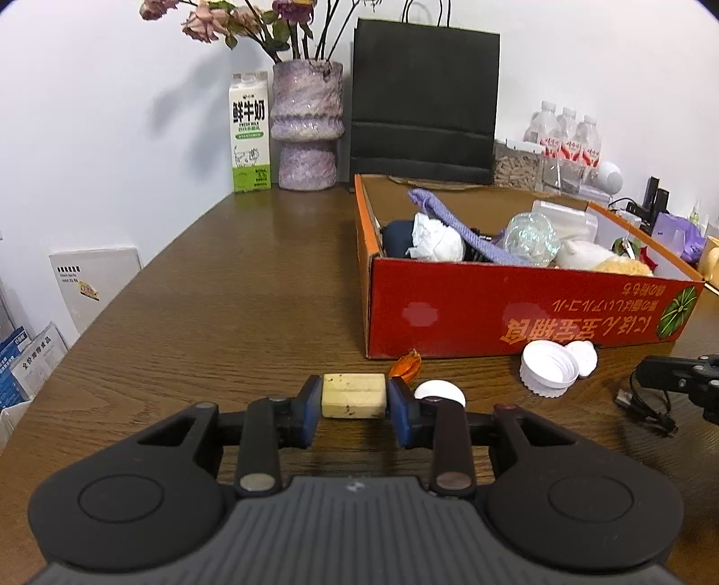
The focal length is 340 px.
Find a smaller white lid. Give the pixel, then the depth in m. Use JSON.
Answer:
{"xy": [583, 357], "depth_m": 0.194}

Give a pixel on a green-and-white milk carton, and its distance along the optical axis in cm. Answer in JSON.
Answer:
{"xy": [250, 138], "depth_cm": 54.5}

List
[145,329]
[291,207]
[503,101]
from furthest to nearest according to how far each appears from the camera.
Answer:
1. [503,101]
2. [291,207]
3. [145,329]

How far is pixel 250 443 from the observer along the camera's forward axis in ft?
0.242

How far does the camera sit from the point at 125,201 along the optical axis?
0.696m

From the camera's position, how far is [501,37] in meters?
0.492

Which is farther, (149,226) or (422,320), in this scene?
(149,226)

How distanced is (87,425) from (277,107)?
0.549 m

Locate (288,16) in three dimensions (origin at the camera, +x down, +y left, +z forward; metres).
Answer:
(-0.421, 0.102, 0.357)

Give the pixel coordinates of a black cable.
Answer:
(647,403)

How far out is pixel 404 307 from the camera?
18.8 centimetres

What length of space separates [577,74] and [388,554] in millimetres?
883

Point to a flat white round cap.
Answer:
[439,390]

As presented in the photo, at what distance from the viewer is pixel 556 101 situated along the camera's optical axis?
556mm

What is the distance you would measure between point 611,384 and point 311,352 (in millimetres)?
221

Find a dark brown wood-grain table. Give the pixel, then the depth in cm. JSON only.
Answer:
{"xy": [234, 288], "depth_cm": 28.9}

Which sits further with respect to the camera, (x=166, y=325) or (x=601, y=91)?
(x=601, y=91)

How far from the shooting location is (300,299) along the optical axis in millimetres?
276

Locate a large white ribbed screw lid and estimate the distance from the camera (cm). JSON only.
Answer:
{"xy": [549, 368], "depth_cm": 18.7}

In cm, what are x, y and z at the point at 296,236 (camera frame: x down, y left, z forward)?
(-7.7, 7.2, 39.4)

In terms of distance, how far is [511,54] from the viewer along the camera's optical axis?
0.512 m

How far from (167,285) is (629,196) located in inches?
40.56

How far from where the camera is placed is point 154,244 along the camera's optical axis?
0.761 metres
